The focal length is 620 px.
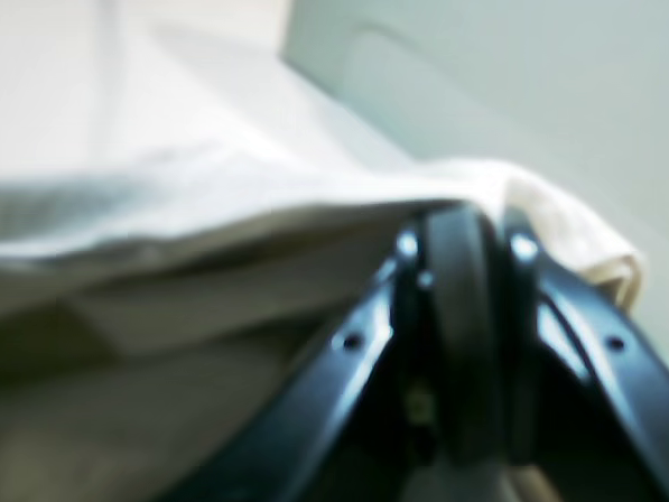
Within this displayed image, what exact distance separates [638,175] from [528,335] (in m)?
0.46

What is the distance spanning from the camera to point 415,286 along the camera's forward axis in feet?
0.33

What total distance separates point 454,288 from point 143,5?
2.199 feet

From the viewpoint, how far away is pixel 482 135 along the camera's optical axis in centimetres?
56.9

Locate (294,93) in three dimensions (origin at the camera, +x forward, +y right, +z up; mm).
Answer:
(658, -35, 157)

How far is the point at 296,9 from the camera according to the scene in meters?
0.67

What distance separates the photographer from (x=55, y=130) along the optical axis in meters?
0.52

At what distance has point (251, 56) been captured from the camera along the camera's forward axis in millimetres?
686

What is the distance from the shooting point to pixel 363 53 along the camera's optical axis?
2.060ft

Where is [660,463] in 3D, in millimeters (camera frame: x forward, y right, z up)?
(55, 32, -21)

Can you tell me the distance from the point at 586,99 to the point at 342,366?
0.48 meters

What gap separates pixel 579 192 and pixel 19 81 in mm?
452

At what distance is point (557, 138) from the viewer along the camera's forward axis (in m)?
0.52

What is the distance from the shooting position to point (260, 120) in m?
0.61

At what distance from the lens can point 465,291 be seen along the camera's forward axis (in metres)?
0.10

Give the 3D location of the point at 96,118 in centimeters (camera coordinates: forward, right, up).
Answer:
(54.0, -17.4, 10.0)

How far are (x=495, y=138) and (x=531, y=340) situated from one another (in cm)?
50.1
